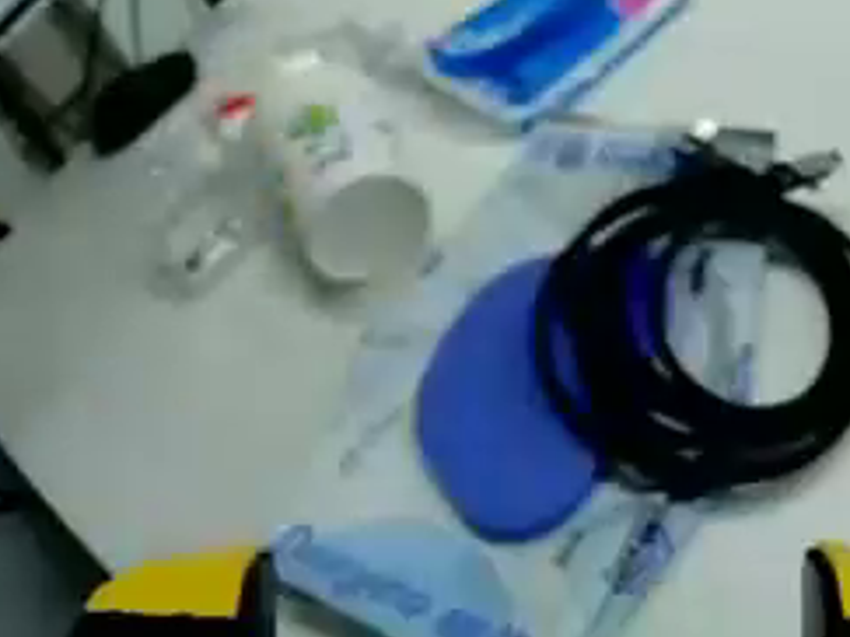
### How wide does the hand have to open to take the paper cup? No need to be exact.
Approx. 0.05 metres

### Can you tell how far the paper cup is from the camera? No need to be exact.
Approx. 0.29 metres

